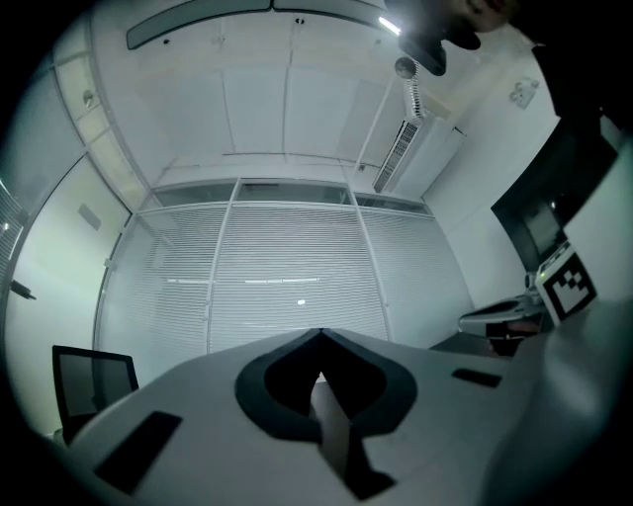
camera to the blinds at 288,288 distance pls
105 centimetres
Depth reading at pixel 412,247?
146 centimetres
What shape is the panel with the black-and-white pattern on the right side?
The patterned panel is roughly square.
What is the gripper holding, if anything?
Nothing that can be seen.
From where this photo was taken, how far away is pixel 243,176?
152 centimetres
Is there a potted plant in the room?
No, there is no potted plant in view.
